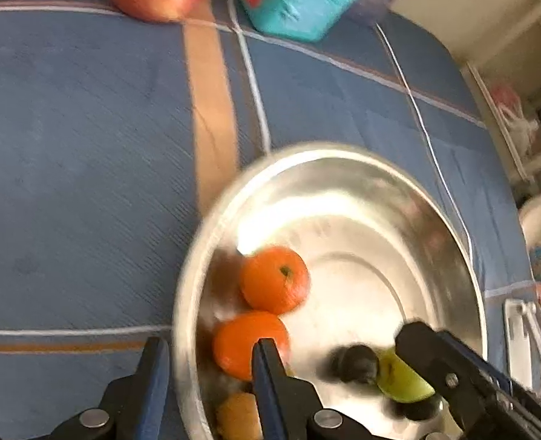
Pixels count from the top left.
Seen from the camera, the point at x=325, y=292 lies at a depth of 21.9 cm.
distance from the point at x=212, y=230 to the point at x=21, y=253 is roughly 9.2 cm
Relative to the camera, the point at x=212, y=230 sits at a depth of 16.3 cm.
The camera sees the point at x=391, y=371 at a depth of 19.4 cm.
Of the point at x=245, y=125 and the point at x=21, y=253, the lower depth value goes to the point at x=21, y=253.
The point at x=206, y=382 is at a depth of 15.2 cm.
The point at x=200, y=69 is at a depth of 22.8 cm.
